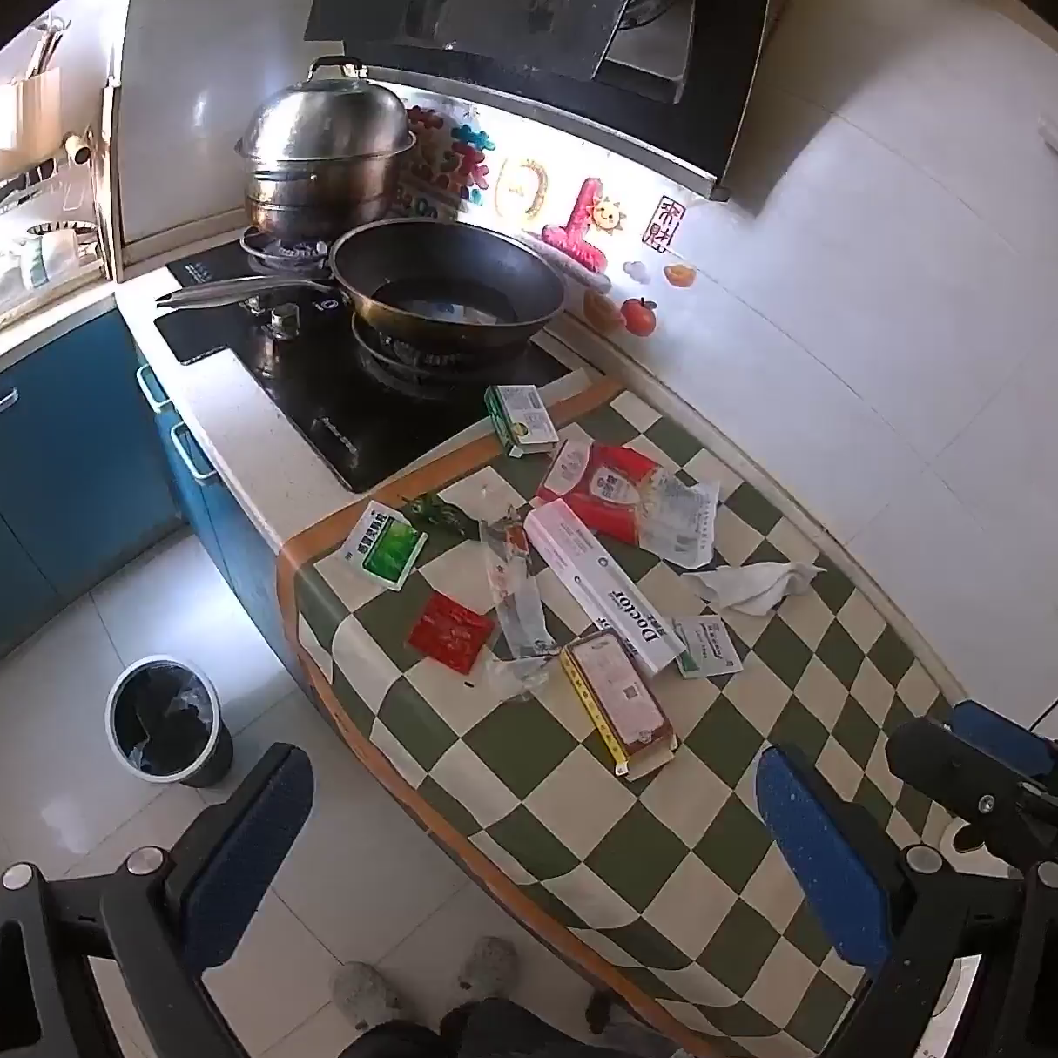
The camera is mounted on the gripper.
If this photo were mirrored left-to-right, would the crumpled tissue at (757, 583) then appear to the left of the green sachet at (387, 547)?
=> Yes.
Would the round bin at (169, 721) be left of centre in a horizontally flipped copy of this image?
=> No.
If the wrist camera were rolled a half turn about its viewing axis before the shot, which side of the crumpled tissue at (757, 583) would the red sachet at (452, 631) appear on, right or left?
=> Right.
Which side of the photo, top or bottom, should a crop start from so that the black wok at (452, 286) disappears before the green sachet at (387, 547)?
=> Top.
